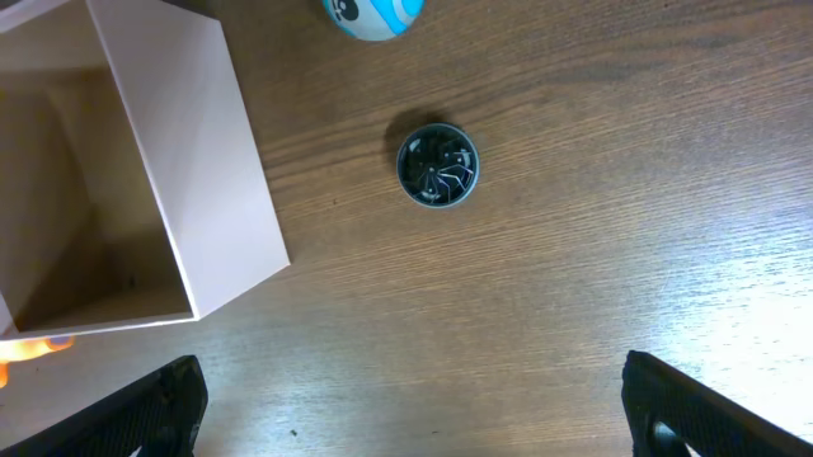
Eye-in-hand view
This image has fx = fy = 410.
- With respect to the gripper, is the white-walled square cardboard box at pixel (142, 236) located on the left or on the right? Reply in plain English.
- Pretty sure it's left.
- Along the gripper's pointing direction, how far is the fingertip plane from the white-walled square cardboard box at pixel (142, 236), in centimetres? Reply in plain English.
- The white-walled square cardboard box at pixel (142, 236): 25.2 cm.
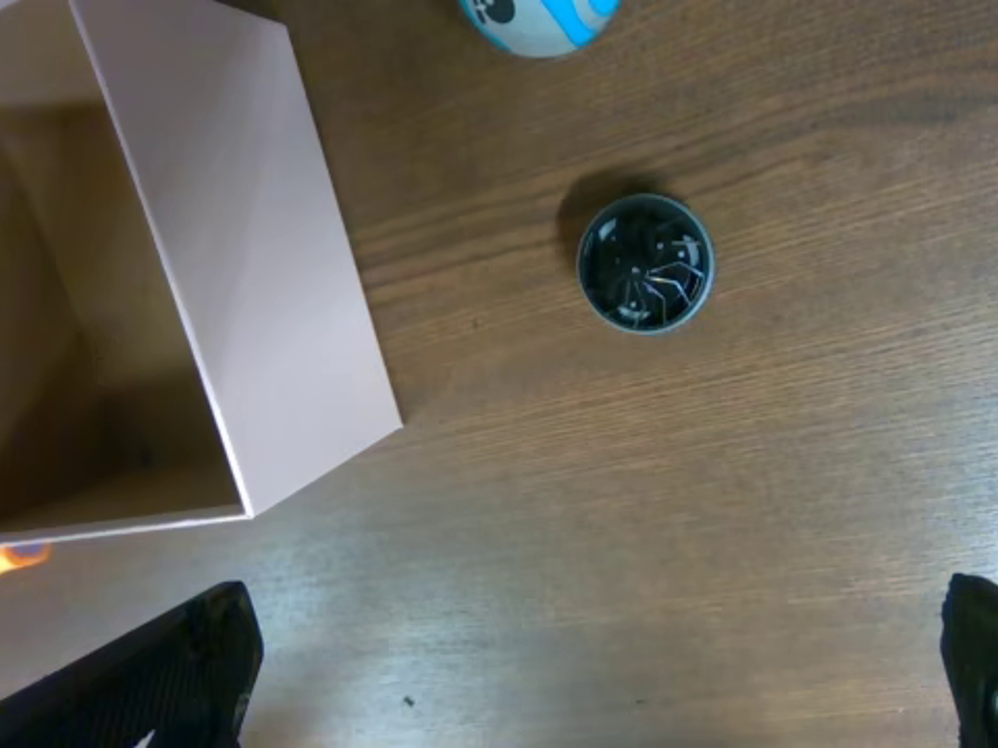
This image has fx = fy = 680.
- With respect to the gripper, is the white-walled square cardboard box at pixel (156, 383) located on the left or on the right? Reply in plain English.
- Pretty sure it's left.
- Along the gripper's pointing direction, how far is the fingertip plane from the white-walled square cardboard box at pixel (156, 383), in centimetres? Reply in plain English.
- The white-walled square cardboard box at pixel (156, 383): 25.4 cm.
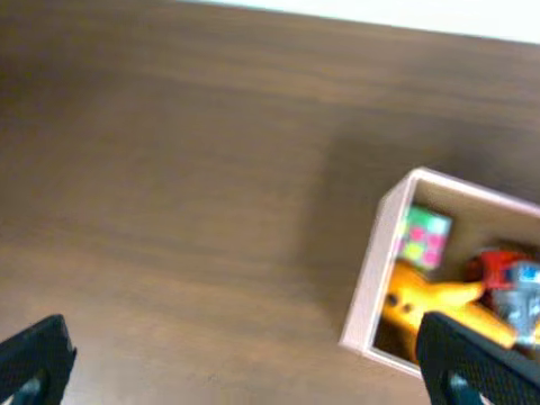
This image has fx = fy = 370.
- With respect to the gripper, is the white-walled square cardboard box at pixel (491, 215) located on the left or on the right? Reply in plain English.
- Pretty sure it's right.
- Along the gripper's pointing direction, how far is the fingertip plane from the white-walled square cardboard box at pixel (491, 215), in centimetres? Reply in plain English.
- The white-walled square cardboard box at pixel (491, 215): 27.3 cm.
